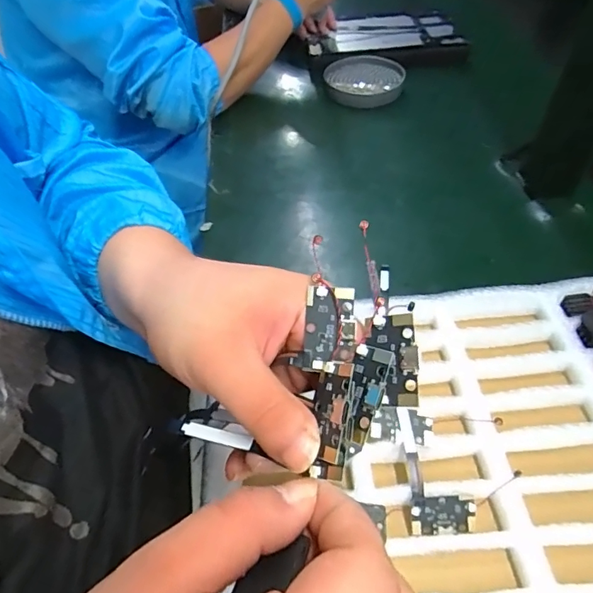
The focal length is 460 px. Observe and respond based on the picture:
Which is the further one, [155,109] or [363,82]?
[363,82]

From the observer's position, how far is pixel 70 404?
0.837 ft

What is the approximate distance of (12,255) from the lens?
19.7 centimetres

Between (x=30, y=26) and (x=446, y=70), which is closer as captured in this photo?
(x=30, y=26)

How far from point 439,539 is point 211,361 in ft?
0.552

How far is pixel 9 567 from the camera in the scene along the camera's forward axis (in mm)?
208

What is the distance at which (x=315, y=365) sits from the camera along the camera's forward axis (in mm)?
198

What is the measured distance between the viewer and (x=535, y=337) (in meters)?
0.346

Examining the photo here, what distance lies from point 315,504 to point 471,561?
0.157 meters

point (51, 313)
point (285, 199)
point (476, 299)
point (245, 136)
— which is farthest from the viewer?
point (245, 136)

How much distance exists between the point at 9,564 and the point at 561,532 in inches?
10.83

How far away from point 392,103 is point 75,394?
583 millimetres

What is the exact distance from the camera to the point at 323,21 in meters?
0.753

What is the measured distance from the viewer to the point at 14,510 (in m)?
0.215

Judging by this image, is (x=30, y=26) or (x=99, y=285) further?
(x=30, y=26)

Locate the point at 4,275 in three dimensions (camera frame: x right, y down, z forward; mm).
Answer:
(-134, -10, 201)

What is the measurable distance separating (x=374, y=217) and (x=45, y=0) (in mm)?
485

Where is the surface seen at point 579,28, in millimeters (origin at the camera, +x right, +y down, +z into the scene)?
(522, -499, 845)

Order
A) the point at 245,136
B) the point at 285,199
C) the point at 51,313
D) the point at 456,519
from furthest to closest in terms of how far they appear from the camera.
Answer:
the point at 245,136
the point at 285,199
the point at 456,519
the point at 51,313

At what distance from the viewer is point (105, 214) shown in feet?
0.901

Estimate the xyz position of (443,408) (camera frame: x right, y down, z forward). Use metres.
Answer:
(0.093, 0.070, 0.311)

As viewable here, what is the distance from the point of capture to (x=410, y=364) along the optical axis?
7.11 inches

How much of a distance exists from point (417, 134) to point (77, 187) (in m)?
0.488
